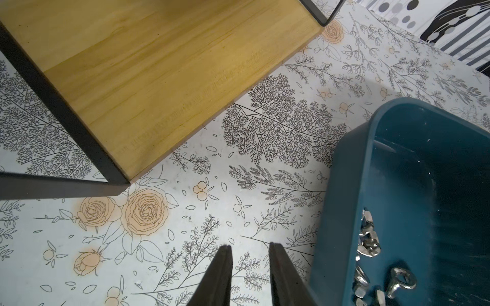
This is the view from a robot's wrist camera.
The floral cloth seen at (124, 250): how far in front of the fingers, along the direction the hand points? Roughly is fine. Spell it out.
Three centimetres.

How much farther forward along the gripper's pointing direction is the dark teal storage box seen at (411, 167) than the fingertips? Roughly is fine. Spell it out.
Twelve centimetres.

how far left or right do the fingers have to go to be in line with the dark teal storage box seen at (411, 167)
Roughly is fine. Spell it out.
Twenty-one centimetres to the right.

